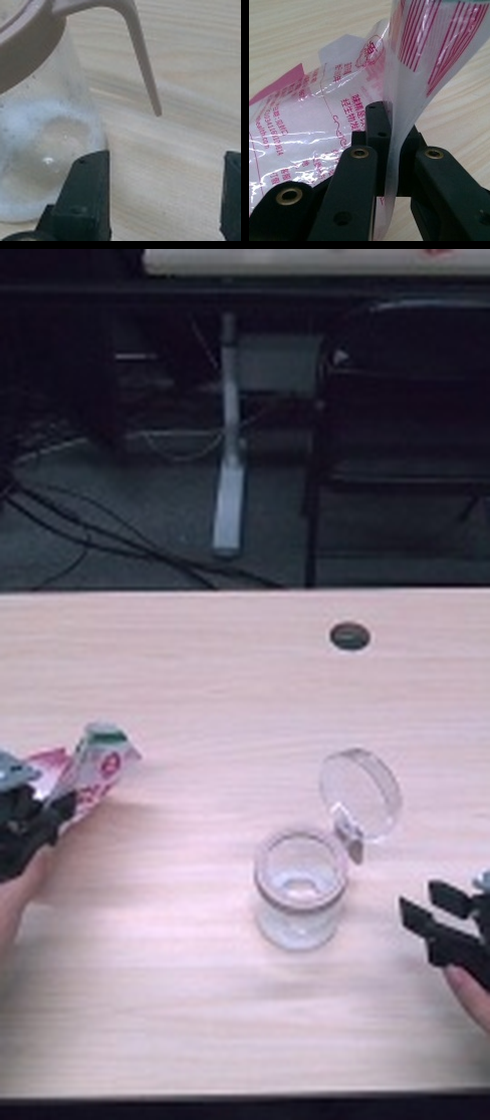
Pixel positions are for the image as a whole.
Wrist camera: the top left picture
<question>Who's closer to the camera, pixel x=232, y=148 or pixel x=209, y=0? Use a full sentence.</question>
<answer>For pixel x=232, y=148 versus pixel x=209, y=0, closer to the camera is pixel x=232, y=148.</answer>
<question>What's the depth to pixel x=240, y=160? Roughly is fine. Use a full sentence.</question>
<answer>In camera coordinates, pixel x=240, y=160 has a depth of 95 millimetres.</answer>
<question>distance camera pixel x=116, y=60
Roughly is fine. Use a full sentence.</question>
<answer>Pixel x=116, y=60 appears at a camera distance of 258 millimetres.</answer>
